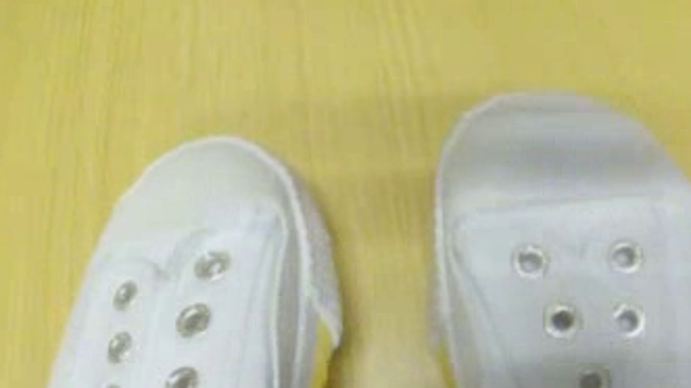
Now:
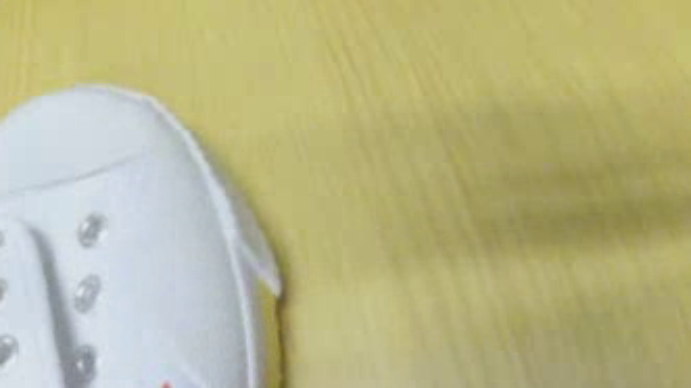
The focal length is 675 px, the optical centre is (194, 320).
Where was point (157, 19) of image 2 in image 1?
[557, 9]
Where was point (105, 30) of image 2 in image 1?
[498, 3]
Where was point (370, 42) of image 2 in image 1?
out of view
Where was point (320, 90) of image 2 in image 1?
out of view
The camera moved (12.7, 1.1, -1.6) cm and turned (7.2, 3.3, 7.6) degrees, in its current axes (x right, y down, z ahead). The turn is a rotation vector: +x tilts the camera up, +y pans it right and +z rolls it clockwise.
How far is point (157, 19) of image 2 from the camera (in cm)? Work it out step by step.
In image 1: (557, 9)
Lens distortion: too large to triangulate
Depth by eye ≈ 24.8 cm
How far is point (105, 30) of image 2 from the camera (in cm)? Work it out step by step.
In image 1: (498, 3)
Lens distortion: too large to triangulate
Depth by eye ≈ 25.8 cm
